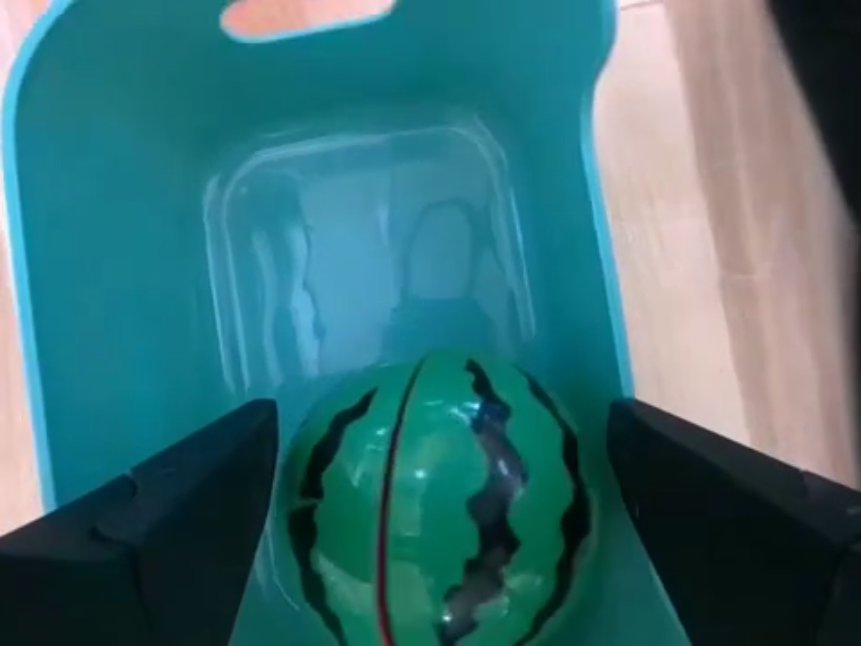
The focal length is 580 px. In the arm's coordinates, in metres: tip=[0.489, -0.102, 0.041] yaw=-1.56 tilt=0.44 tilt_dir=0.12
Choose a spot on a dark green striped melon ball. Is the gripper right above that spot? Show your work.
Dark green striped melon ball: at (442, 503)
Going straight down, the gripper lands at: (449, 429)
Gap right in the picture ≈ -0.002 m
Gap up in the picture ≈ -0.010 m
Picture right, in the arm's axes = (cos(yaw), sin(yaw)) = (cos(-1.56), sin(-1.56)) = (0.011, -1.000)
Picture up, in the arm's axes = (-sin(yaw), cos(yaw)) = (1.000, 0.011)
Move = gap right × picture right + gap up × picture up = -0.002 × (0.011, -1.000) + (-0.010) × (1.000, 0.011) = (-0.010, 0.002) m
Target = tip + move = (0.489, -0.102) + (-0.010, 0.002) = (0.479, -0.100) m
Distance to move = √((-0.010)² + 0.002²) = 0.010 m
Lined up (within 0.02 m)? 0.010 < 0.02, so yes
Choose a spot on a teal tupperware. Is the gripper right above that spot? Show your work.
Teal tupperware: at (103, 270)
Going straight down, the gripper lands at: (449, 429)
Gap right in the picture ≈ -0.069 m
Gap up in the picture ≈ 0.032 m
Picture right, in the arm's axes = (cos(yaw), sin(yaw)) = (cos(-1.56), sin(-1.56)) = (0.011, -1.000)
Picture up, in the arm's axes = (-sin(yaw), cos(yaw)) = (1.000, 0.011)
Move = gap right × picture right + gap up × picture up = -0.069 × (0.011, -1.000) + 0.032 × (1.000, 0.011) = (0.031, 0.069) m
Target = tip + move = (0.489, -0.102) + (0.031, 0.069) = (0.520, -0.033) m
Distance to move = √(0.031² + 0.069²) = 0.076 m
Lined up (within 0.02 m)? 0.076 ≥ 0.02, so no
